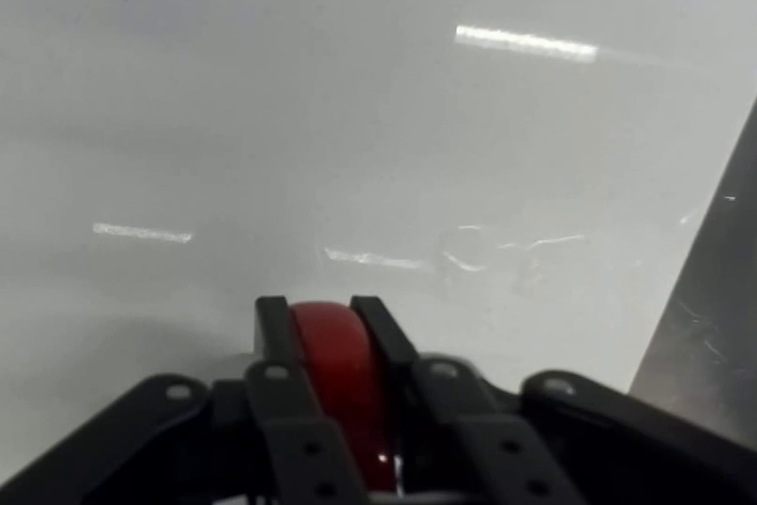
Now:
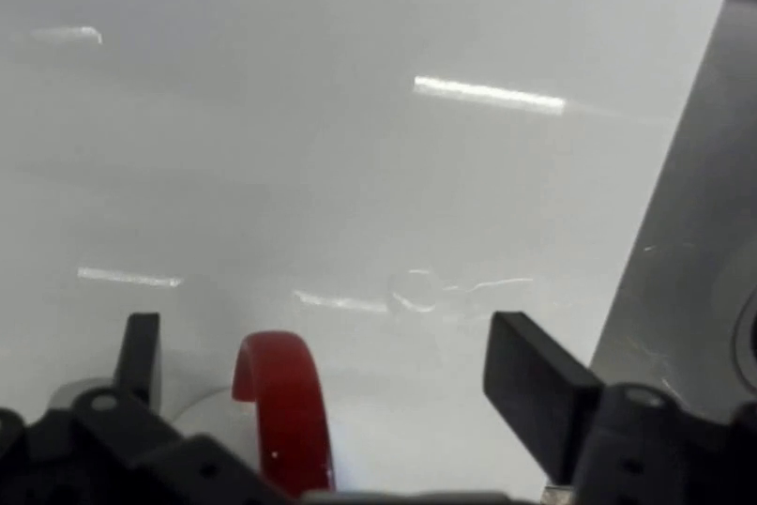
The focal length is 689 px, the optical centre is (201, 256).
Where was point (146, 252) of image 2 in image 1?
[172, 206]
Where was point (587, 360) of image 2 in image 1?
[655, 322]
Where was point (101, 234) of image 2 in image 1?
[122, 186]
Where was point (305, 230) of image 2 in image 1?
[346, 181]
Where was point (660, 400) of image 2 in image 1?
on the gripper
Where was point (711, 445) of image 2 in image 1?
on the gripper
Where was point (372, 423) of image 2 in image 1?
hidden
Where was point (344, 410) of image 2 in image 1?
hidden
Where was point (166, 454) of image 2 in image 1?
on the gripper
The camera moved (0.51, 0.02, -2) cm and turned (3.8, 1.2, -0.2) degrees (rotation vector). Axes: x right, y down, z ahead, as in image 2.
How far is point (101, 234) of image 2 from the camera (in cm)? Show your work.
Match in image 1: (122, 186)
Lens distortion: small
Corrected for the turn = (122, 186) rotated by (-3.8, -1.2, 0.2) degrees = (108, 232)
Disparity in x = 108 - 101 = 7 px, too small to triangulate
Depth ≈ 23.4 cm
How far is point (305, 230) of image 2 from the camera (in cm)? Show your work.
Match in image 1: (346, 181)
Lens distortion: small
Corrected for the turn = (346, 181) rotated by (-3.8, -1.2, 0.2) degrees = (330, 228)
Disparity in x = 330 - 305 = 25 px
Pixels from centre = 330 - 201 = 129 px
Depth = (focal length * move right - pixels from centre * move ahead) / disparity = (689 * 0.51 - 129 * (-2)) / 25 = (351.39 - (-258)) / 25 = 609.39 / 25 = 24.4 cm
